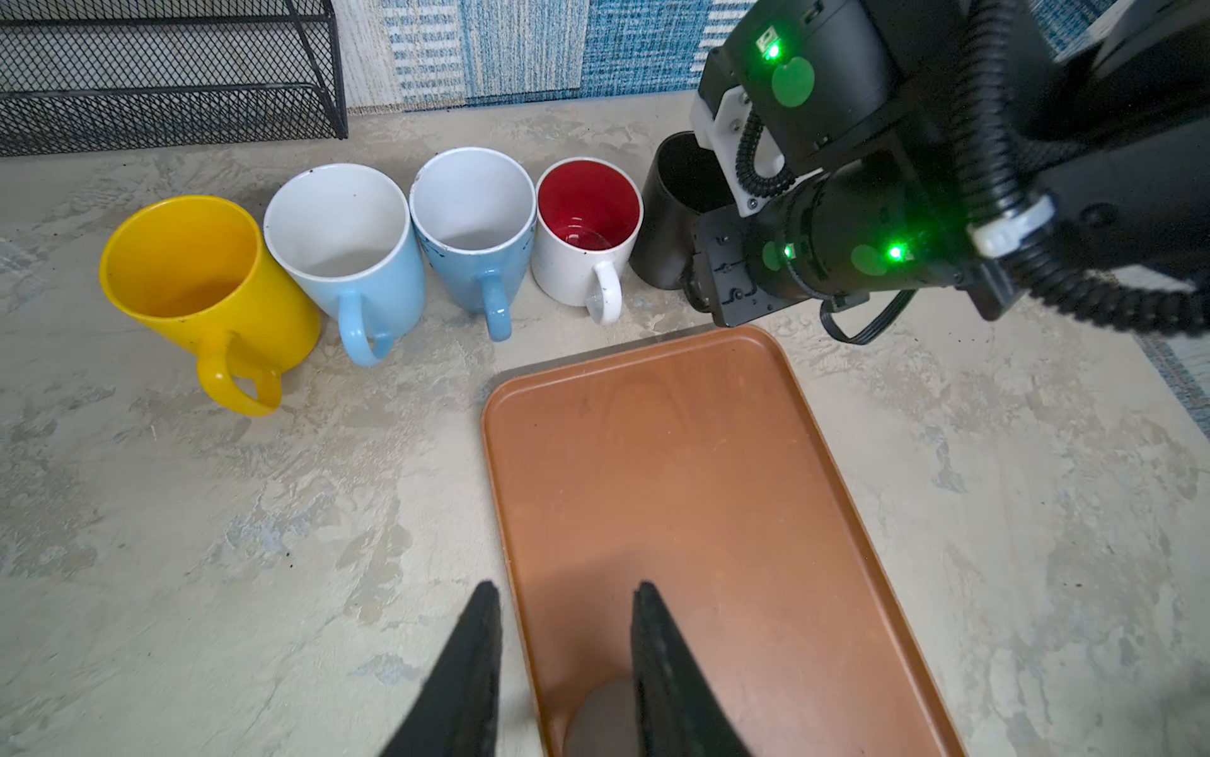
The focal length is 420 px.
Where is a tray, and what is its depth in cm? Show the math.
Position in the image: (687, 459)
Edges: (515, 604), (867, 534)
Apparent span = √((867 - 515)² + (604 - 534)²) = 359 px
Real span ≈ 27.3 cm
Distance = focal length · real span / apparent span = 420 · 27.3 / 359 = 31.9 cm
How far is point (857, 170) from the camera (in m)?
0.173
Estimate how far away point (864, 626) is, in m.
0.313
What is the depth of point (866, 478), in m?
0.360
